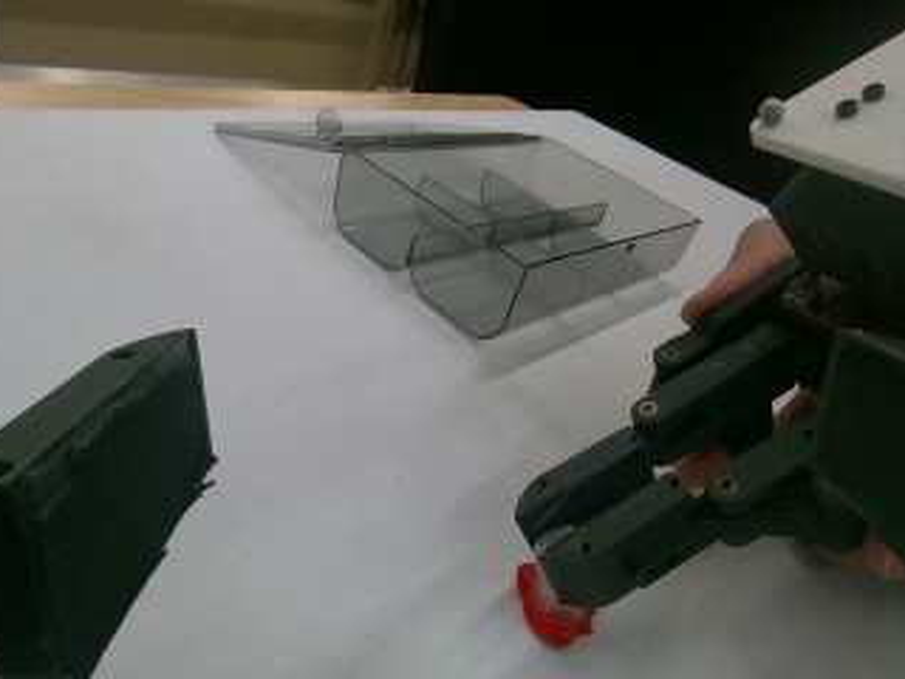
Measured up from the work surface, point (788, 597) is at 0 in.
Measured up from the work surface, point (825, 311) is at 4 in.
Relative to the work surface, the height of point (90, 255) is 0 in.
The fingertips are 4 in off the work surface.
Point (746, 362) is 3 in above the work surface.
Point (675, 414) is 2 in above the work surface.
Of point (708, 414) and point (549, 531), point (549, 531) is lower.
